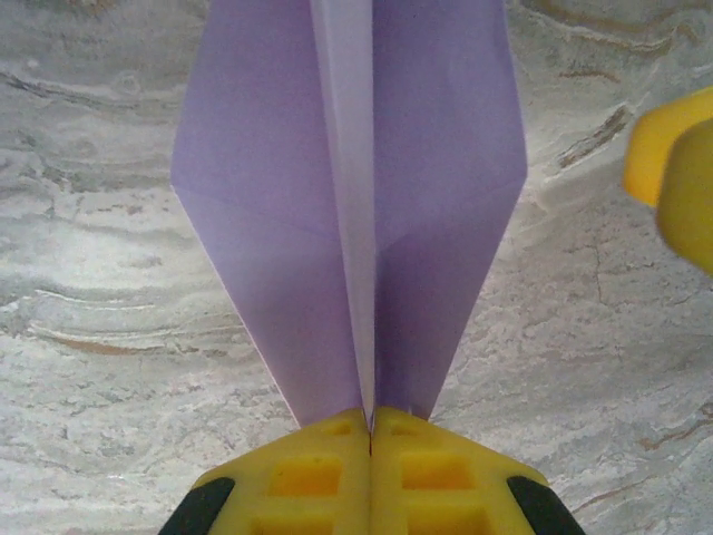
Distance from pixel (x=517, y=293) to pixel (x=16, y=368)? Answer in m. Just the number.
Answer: 0.129
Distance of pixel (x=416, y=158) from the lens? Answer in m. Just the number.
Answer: 0.109
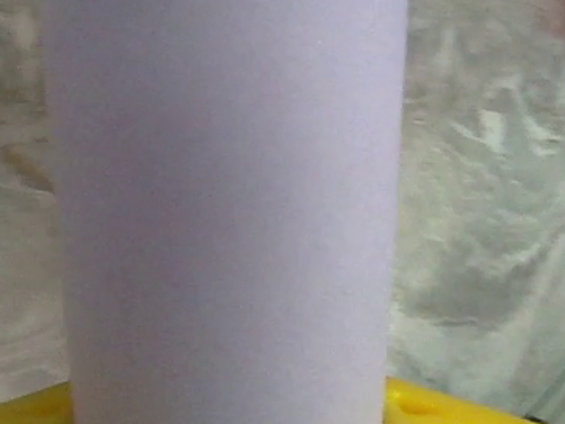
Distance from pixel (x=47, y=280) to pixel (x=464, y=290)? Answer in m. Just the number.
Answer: 0.244
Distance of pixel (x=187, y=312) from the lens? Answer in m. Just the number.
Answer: 0.053
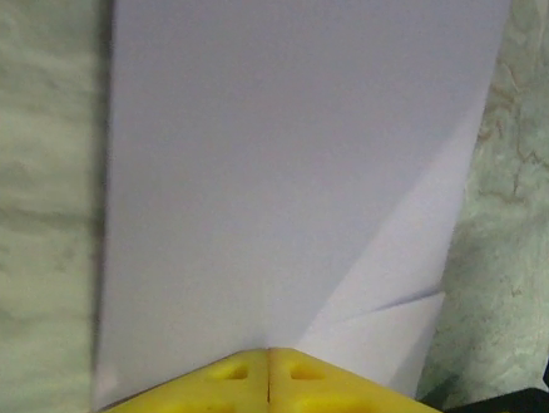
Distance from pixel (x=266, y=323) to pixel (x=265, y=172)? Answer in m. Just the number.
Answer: 0.029
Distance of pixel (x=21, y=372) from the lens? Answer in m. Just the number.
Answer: 0.061
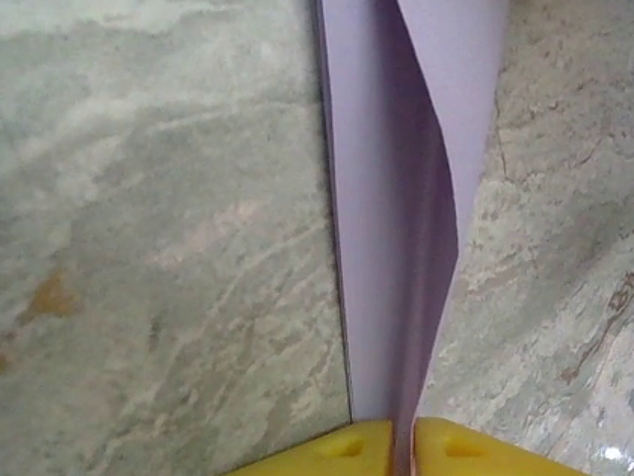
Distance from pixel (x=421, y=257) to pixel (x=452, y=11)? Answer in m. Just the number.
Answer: 0.037
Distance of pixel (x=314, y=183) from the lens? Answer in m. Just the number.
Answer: 0.076
